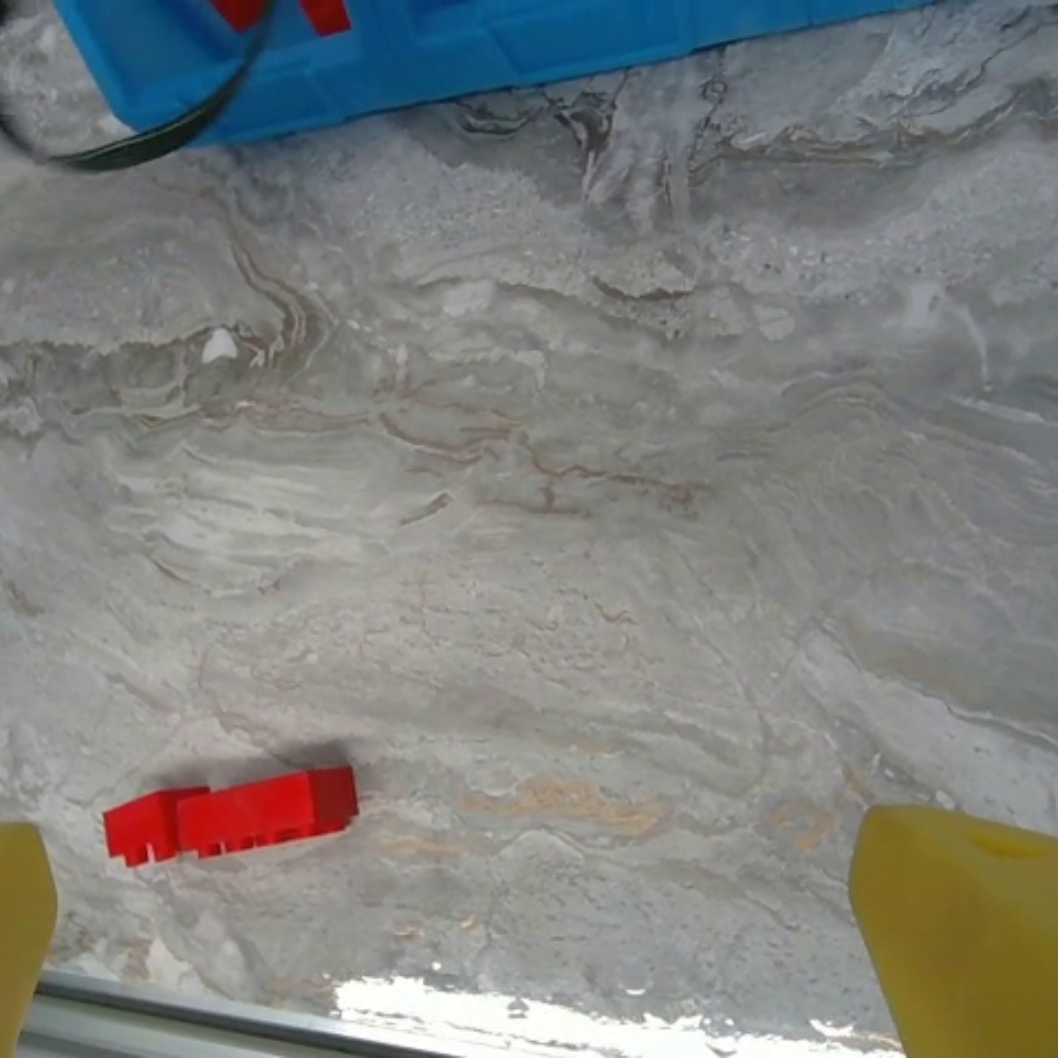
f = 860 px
what is distance of the red studded plastic brick located at (298, 805) to the camera
Measure in millimeters. Return JSON. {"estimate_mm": 316}
Length of the red studded plastic brick located at (298, 805), in millimeters? Return JSON. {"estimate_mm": 72}
How wide is the red studded plastic brick located at (298, 805) where the fingers would close on it, in millimeters? Return JSON. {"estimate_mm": 24}
How much is the distance from the blue tray located at (157, 54) to the red studded plastic brick located at (298, 805), in millimeters? Return JSON. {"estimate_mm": 356}
The blue tray — depth, in millimeters? Return JSON. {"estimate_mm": 412}
